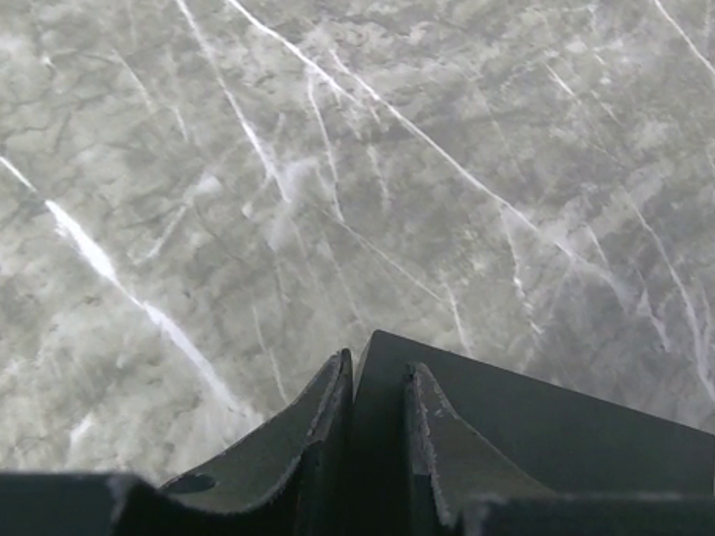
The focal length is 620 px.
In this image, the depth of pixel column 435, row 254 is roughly 20 centimetres.
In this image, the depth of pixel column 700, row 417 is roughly 19 centimetres.
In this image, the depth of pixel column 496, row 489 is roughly 7 centimetres.
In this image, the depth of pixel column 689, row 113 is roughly 24 centimetres.
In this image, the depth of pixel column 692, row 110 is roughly 25 centimetres.
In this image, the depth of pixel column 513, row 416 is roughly 16 centimetres.
